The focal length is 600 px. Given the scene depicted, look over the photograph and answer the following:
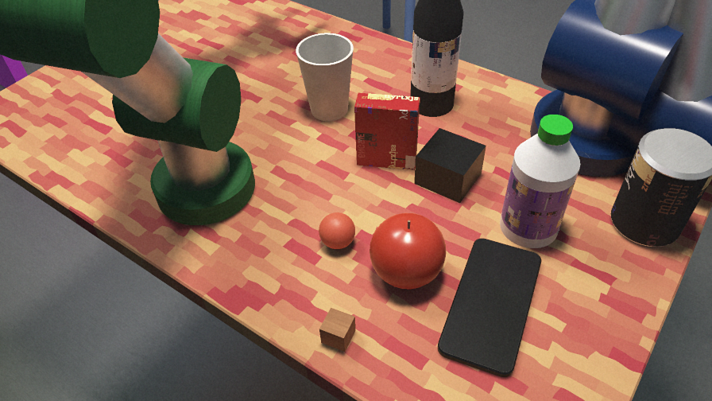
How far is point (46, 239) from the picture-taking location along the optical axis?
1496mm

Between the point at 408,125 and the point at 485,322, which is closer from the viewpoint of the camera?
the point at 485,322

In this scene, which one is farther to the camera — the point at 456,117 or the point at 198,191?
the point at 456,117

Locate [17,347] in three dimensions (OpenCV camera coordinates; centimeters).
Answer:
(-72.4, 31.4, 129.1)

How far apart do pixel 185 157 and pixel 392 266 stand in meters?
0.251

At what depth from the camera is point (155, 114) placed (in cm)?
57.7

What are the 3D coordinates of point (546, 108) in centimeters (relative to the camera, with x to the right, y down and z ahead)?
(24.0, -11.6, 76.2)

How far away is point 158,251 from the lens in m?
0.669

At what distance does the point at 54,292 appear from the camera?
54.56 inches

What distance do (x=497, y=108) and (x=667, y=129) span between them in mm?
246

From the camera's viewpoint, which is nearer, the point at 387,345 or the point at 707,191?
the point at 387,345

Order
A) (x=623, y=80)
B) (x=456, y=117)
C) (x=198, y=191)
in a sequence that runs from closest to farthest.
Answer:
(x=623, y=80), (x=198, y=191), (x=456, y=117)

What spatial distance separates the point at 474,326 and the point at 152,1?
0.405 m

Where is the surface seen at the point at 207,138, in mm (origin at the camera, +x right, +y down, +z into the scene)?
(-149, -62, 606)

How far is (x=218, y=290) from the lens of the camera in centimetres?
63.1

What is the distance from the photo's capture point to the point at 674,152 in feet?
1.943

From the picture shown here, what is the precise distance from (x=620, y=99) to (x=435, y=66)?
0.220 m

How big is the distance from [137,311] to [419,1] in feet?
3.185

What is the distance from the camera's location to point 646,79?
617 millimetres

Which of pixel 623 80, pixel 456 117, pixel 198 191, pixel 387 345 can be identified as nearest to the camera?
pixel 387 345

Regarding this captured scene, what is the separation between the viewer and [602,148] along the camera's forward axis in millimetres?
709

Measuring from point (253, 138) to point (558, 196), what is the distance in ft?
1.300

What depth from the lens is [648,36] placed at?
62.3cm
